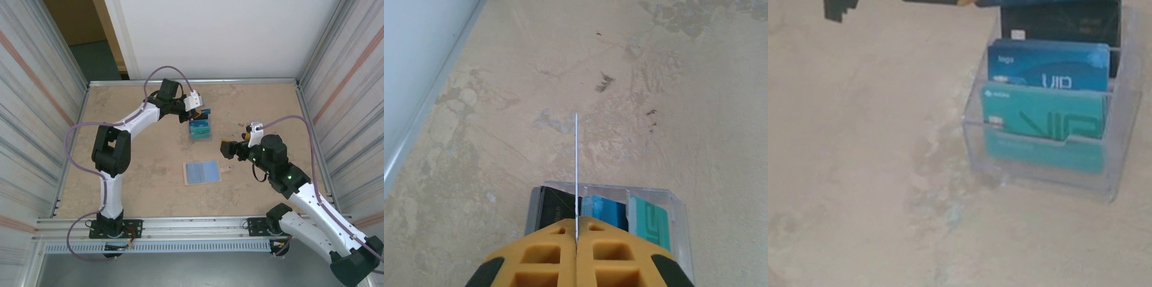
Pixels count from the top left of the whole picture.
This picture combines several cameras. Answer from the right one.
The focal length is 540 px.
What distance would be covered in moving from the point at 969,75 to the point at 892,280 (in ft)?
0.601

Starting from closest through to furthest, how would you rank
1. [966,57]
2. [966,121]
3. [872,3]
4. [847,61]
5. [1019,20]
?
1. [1019,20]
2. [966,121]
3. [966,57]
4. [847,61]
5. [872,3]

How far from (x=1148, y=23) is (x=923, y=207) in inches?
9.13

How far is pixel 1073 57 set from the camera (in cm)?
35.6

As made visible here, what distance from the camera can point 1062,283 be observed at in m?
0.337

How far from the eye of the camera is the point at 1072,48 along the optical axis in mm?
357

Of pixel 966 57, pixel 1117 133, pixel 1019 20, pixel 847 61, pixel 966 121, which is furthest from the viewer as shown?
pixel 847 61

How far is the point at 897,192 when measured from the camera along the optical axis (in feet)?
1.381

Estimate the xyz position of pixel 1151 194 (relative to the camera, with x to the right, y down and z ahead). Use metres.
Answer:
(0.122, 0.032, 0.347)

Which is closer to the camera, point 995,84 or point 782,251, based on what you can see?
point 995,84

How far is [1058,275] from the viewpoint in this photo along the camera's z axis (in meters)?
0.340

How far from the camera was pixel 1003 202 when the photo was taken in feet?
1.256

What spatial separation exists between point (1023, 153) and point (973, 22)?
17.6 cm

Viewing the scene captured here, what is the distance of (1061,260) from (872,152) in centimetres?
18.8

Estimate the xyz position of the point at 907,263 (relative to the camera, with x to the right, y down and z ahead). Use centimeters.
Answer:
(-3.7, 8.2, 38.4)

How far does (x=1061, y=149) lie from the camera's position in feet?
1.182

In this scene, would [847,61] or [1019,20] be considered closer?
[1019,20]

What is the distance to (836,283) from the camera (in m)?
0.396

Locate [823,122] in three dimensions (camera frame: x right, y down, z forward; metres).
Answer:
(-0.127, -0.020, 0.498)

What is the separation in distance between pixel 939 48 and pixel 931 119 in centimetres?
8.4

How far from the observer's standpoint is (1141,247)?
13.03 inches

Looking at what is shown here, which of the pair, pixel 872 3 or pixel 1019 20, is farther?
pixel 872 3

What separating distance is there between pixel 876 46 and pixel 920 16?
0.055 meters
